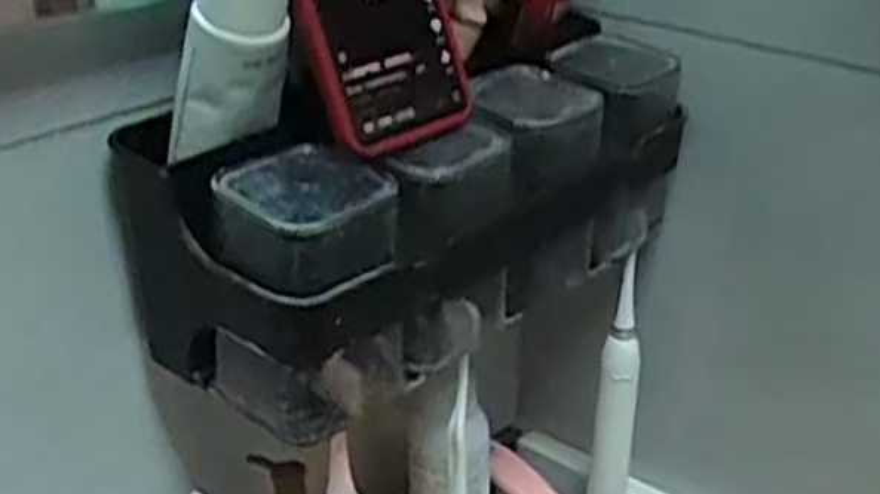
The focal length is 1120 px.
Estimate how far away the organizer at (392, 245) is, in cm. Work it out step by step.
Edges: (128, 264), (681, 144)
True size ~ 26.6 cm
Apparent size = sqrt((681 - 128)**2 + (264 - 144)**2) = 566 px
Depth = focal length * true size / apparent size = 1120 * 26.6 / 566 = 52.6 cm
